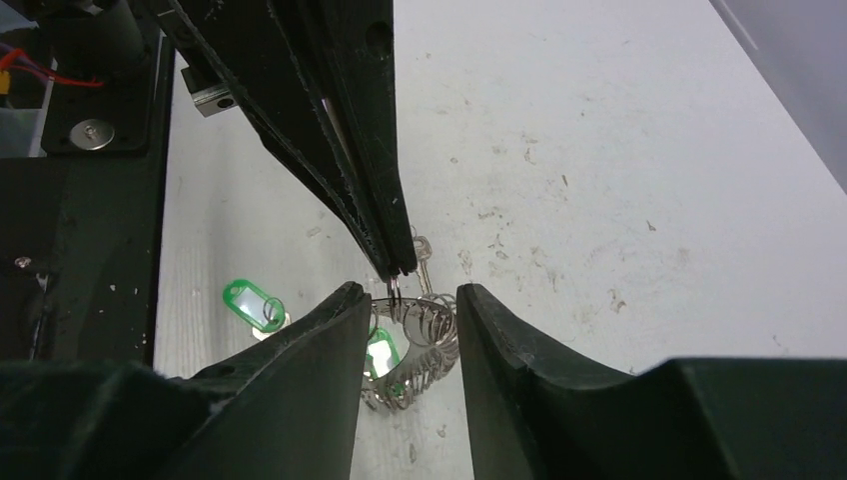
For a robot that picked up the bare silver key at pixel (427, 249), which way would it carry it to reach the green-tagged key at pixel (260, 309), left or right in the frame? left
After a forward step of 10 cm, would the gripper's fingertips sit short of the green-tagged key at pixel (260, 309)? No.
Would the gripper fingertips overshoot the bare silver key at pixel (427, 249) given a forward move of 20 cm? Yes.
